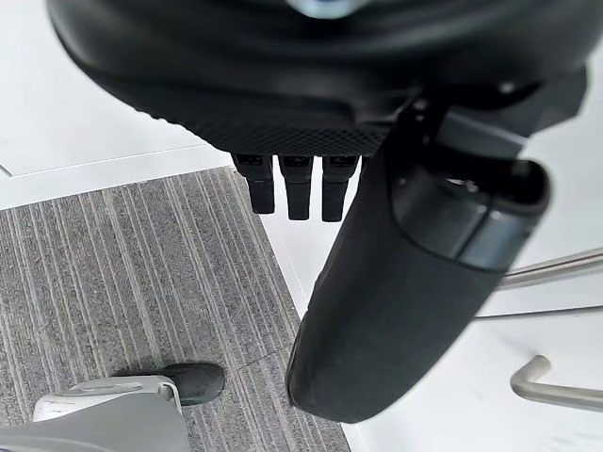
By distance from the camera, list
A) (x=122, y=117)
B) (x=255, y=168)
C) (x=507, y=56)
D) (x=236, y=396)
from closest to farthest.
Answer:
1. (x=507, y=56)
2. (x=255, y=168)
3. (x=122, y=117)
4. (x=236, y=396)

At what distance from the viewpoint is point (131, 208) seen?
570 mm

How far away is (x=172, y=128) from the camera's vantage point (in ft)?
1.585

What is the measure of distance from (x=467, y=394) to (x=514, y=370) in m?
0.059

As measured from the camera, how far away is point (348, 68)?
0.043 metres

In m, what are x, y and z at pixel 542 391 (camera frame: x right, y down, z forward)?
(0.124, 0.083, 0.150)

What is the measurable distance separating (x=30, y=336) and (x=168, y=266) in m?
0.242

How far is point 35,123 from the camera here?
37.1 cm

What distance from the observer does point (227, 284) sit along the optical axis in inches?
22.95

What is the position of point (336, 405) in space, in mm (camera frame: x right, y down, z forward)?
(5, 42, 70)

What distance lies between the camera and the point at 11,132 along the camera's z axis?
0.366 meters

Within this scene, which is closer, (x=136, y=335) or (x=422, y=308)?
(x=422, y=308)

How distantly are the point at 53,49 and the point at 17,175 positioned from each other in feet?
0.879

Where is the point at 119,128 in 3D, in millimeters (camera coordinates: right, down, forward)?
(-310, -175, 441)

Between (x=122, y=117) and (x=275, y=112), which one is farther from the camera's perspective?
(x=122, y=117)

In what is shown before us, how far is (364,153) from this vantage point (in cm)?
8.7

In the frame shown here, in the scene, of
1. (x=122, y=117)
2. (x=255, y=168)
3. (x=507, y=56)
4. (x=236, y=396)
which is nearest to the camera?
(x=507, y=56)

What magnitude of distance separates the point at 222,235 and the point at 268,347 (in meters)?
0.257

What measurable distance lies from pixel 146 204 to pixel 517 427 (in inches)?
25.94

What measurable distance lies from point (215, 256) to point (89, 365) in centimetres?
28.2

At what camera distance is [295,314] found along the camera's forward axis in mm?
608

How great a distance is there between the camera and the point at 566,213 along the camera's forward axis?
128mm

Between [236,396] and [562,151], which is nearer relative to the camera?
[562,151]
